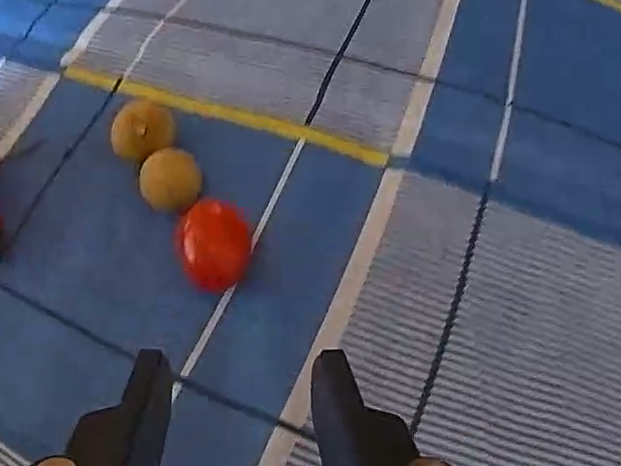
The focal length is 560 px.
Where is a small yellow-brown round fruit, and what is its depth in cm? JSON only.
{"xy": [168, 174], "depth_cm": 21.0}
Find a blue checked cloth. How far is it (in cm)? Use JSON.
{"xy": [606, 223], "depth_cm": 18.9}
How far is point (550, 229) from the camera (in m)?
0.19
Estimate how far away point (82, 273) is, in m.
0.21
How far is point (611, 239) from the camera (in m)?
0.19
